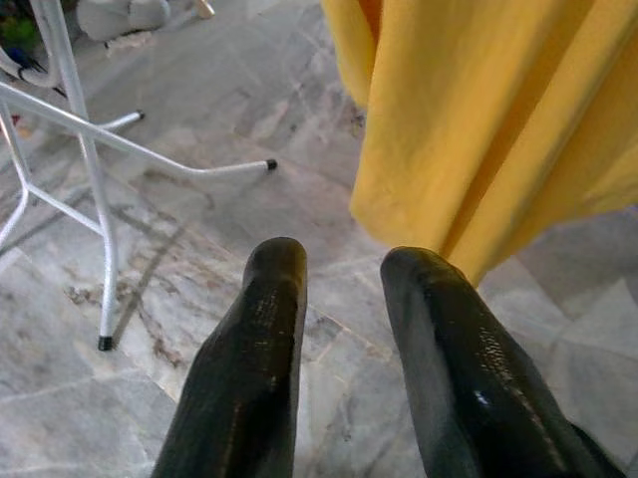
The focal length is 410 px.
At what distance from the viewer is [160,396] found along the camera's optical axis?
78.5cm

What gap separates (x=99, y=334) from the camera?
2.865 ft

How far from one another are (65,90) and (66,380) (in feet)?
1.874

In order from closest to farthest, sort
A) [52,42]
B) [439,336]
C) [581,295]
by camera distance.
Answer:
1. [439,336]
2. [52,42]
3. [581,295]

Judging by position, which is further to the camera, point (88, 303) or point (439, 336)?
point (88, 303)

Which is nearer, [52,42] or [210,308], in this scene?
[52,42]

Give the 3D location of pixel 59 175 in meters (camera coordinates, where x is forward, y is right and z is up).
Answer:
(1.192, -0.783, 0.186)

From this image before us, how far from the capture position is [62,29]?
64.4cm

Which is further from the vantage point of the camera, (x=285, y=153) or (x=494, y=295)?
(x=285, y=153)

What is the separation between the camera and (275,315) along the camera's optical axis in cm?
6.7

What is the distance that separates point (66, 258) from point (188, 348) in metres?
0.438

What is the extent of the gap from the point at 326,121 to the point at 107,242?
654 mm

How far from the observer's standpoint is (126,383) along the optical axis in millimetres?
808

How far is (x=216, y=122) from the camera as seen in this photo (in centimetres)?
122.6

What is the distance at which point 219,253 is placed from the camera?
37.51 inches

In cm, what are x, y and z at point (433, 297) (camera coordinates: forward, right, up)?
(7.3, 1.9, -1.0)

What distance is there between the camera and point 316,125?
115.4 centimetres

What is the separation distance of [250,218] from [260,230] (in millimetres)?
48

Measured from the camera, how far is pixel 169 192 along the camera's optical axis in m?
1.086

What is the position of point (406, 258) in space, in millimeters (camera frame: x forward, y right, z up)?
(91, 18, -4)

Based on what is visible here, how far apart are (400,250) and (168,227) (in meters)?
1.008

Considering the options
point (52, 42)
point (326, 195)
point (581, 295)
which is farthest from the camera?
point (326, 195)

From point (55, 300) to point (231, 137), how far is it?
613 millimetres
